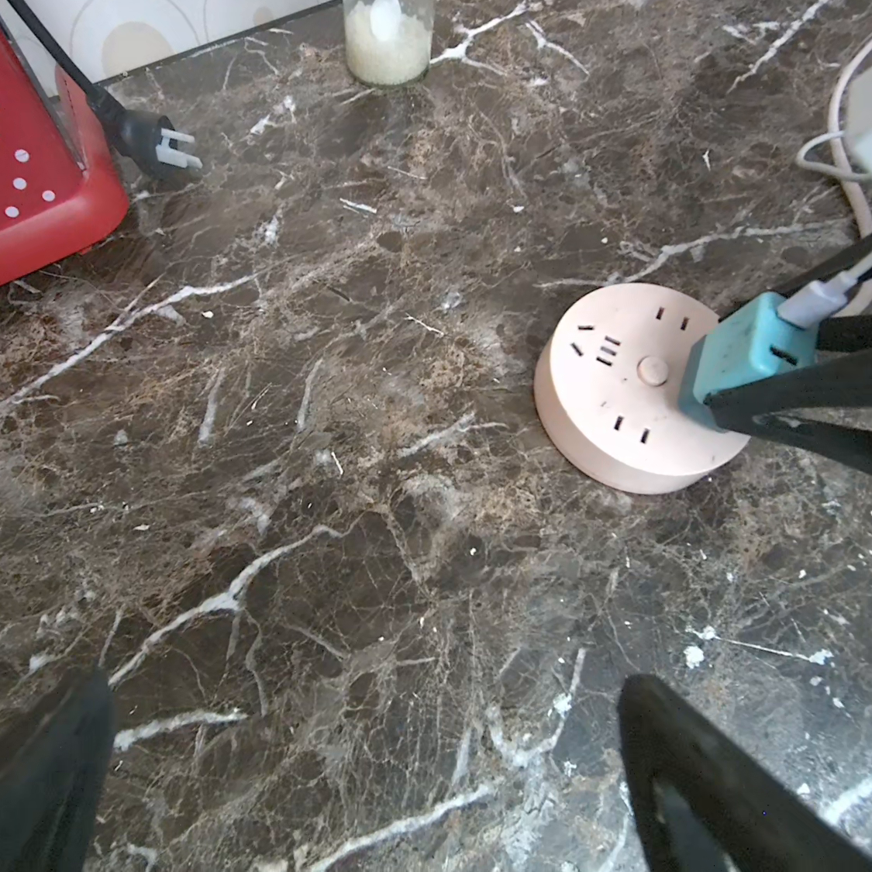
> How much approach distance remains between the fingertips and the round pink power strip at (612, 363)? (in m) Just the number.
0.181
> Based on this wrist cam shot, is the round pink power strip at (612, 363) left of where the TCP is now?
No.
